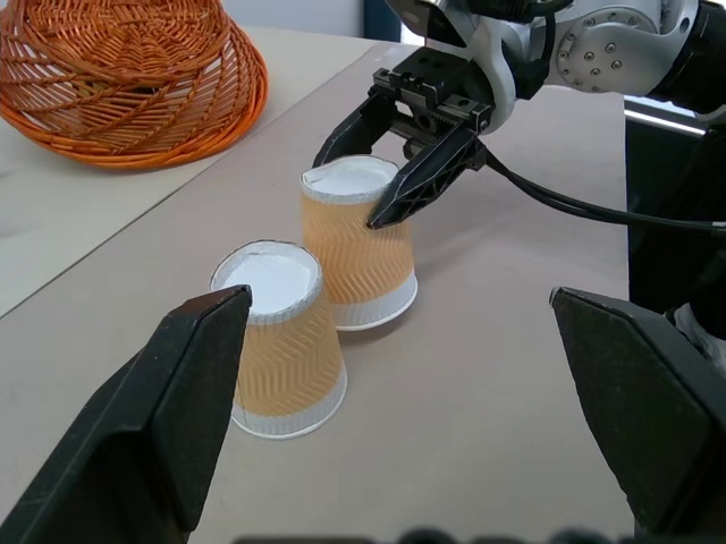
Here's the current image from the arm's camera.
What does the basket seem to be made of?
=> Woven wicker
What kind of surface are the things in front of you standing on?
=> They are standing on a plain, light-coloured tabletop.
Check which of the free cup at (x=284, y=340) and the held cup at (x=356, y=255) is farther from the camera.
=> held cup
Need depth of the point at (x=252, y=362) from the camera. Answer in inches. Round it.
=> 8
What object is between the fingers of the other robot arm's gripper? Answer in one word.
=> Cup
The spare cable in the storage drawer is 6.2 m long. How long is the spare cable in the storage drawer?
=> 6.2 m
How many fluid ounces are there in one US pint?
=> There are 16 US fluid ounces in one US pint.
